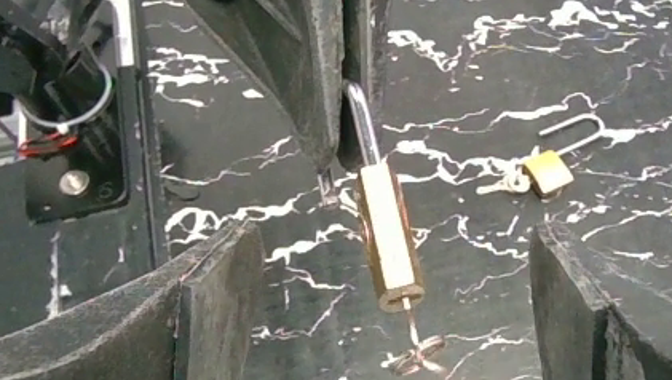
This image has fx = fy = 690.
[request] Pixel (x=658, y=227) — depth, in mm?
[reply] approx. 475 millimetres
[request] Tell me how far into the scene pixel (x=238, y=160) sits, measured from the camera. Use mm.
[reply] approx. 530 millimetres
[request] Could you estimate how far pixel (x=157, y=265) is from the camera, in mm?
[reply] approx. 497 millimetres
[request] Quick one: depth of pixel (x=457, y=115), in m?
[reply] approx. 0.532 metres
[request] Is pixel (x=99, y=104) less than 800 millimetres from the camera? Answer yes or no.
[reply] yes
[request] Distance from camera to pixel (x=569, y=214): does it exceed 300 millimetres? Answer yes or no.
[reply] yes
